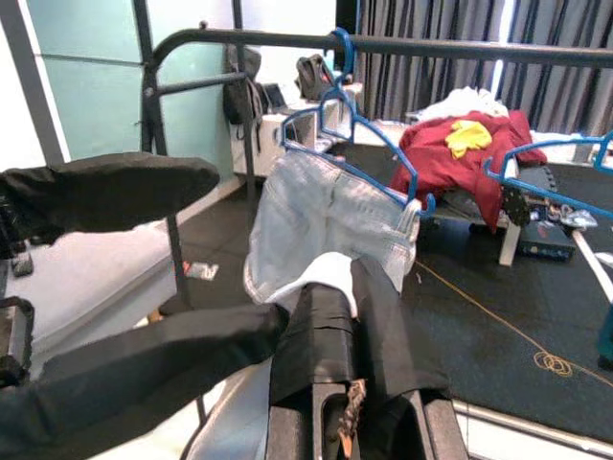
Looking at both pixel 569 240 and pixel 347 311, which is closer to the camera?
pixel 347 311

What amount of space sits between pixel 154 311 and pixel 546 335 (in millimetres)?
1231

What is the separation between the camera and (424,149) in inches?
58.43

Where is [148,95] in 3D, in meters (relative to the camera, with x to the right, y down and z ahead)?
(-0.229, -0.191, 0.567)

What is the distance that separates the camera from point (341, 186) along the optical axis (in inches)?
18.86

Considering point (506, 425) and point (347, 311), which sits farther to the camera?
point (506, 425)

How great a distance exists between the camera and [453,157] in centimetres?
144.5

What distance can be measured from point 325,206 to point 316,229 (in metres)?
0.035

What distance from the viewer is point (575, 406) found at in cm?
101.9

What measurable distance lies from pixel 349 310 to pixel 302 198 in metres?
0.452

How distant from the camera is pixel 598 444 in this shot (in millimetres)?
939

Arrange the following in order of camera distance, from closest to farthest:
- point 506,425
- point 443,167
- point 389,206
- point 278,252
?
point 389,206, point 278,252, point 506,425, point 443,167

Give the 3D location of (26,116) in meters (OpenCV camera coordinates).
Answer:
(-0.844, -0.332, 1.175)

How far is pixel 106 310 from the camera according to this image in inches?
36.97

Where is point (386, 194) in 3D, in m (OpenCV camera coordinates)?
(0.088, -0.036, 0.432)

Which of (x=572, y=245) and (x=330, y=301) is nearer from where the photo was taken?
(x=330, y=301)

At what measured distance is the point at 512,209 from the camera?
1276 mm

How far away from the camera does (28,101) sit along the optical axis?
1.174m

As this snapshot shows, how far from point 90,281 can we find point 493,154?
134.6cm

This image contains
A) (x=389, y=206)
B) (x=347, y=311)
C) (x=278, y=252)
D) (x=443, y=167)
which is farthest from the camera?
(x=443, y=167)

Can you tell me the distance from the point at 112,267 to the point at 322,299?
1.070 metres

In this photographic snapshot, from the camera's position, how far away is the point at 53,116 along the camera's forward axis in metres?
1.250

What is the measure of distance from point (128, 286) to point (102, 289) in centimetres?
6.6
